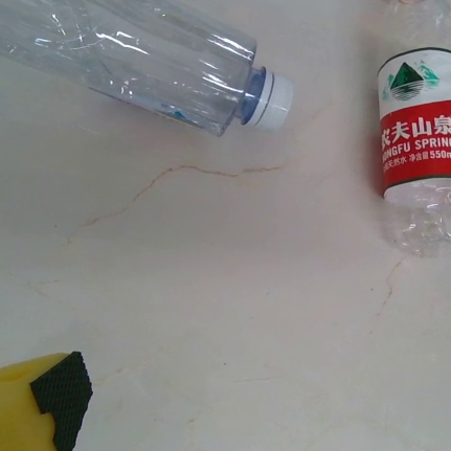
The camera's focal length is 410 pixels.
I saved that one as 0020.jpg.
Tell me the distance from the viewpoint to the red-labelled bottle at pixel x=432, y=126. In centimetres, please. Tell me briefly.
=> That's 25.1 centimetres.
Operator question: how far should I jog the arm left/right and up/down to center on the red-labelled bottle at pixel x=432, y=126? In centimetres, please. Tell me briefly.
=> Slide 9.0 centimetres right and 1.5 centimetres up.
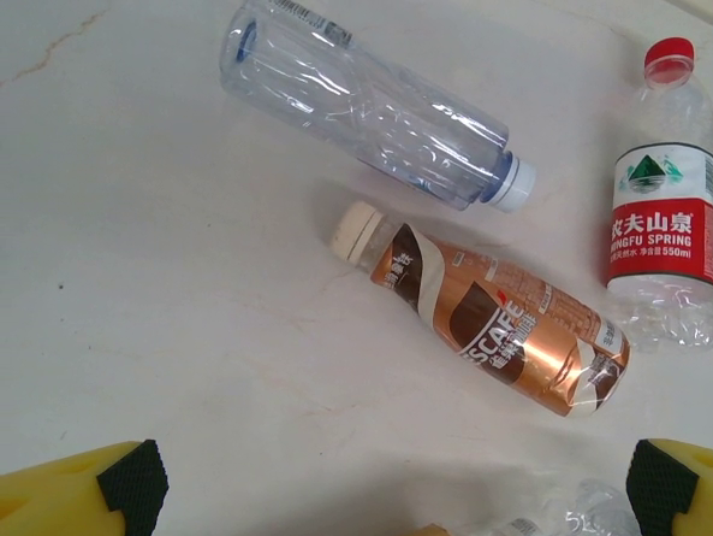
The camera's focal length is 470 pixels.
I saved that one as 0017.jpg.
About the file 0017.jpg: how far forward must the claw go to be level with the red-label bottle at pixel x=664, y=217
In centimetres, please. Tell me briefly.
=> The red-label bottle at pixel x=664, y=217: 21.2 centimetres.
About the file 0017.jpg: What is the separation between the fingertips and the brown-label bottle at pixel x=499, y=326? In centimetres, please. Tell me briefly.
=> Around 15.0 centimetres to the brown-label bottle at pixel x=499, y=326.
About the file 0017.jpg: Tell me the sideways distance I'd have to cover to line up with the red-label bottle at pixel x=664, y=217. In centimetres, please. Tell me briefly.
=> Should be 16.9 centimetres right.
